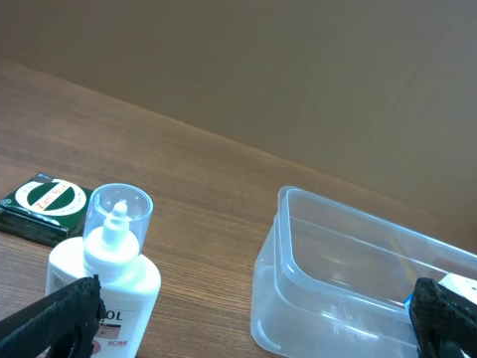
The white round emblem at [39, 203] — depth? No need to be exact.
28 centimeters
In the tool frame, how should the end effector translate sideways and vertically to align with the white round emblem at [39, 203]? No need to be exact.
left 19 centimeters and down 7 centimeters
